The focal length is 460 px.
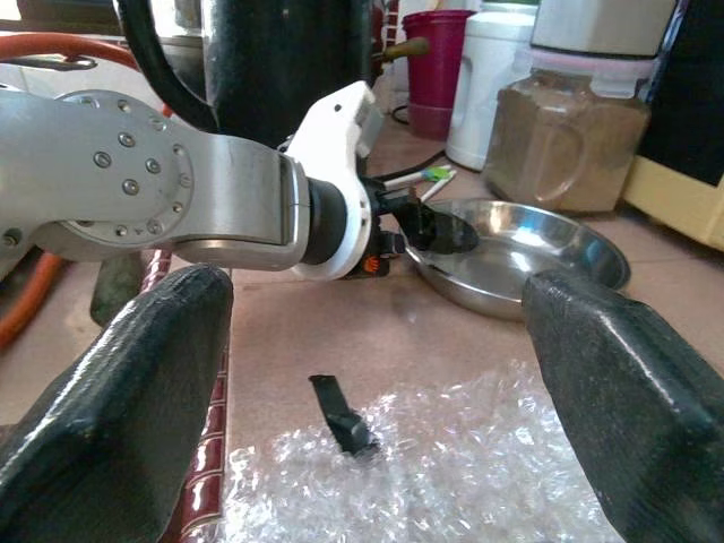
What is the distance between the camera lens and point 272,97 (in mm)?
366

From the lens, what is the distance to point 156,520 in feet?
0.216

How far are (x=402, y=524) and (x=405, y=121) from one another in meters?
0.662

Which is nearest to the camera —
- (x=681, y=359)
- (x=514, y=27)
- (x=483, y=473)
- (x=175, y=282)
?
(x=681, y=359)

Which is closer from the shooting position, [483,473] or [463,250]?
[483,473]

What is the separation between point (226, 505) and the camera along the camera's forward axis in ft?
0.577

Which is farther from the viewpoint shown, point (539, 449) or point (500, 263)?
point (500, 263)

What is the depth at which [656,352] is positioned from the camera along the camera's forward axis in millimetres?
62

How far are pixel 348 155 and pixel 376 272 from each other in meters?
0.082

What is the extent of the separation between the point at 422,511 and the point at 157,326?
126mm

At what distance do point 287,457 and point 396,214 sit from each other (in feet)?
0.525

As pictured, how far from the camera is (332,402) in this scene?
225 mm

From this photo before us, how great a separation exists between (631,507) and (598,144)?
394mm

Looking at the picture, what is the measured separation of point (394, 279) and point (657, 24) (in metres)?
0.321

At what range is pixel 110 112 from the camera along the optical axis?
160mm

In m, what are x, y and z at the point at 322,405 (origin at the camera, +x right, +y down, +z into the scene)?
(-0.019, 0.069, 0.222)

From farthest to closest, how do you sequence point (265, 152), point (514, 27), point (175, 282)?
point (514, 27)
point (265, 152)
point (175, 282)

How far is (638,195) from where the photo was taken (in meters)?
0.427

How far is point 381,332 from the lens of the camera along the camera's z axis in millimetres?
282

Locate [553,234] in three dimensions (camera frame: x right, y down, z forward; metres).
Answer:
(0.154, -0.026, 0.359)

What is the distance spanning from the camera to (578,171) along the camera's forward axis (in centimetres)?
40.1

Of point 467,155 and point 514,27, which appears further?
point 467,155

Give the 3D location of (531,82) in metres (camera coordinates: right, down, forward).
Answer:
(0.156, -0.171, 0.411)
